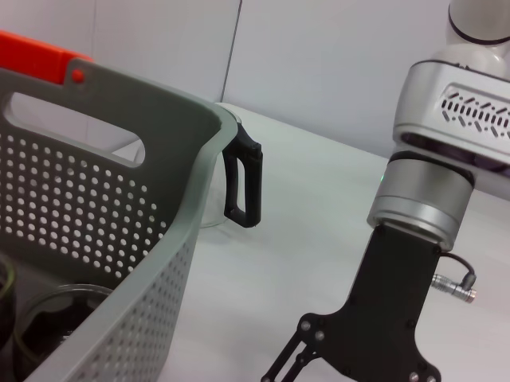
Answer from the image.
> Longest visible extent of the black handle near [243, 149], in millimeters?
Approx. 106 millimeters.
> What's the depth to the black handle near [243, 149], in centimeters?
Approx. 48.1 centimeters.
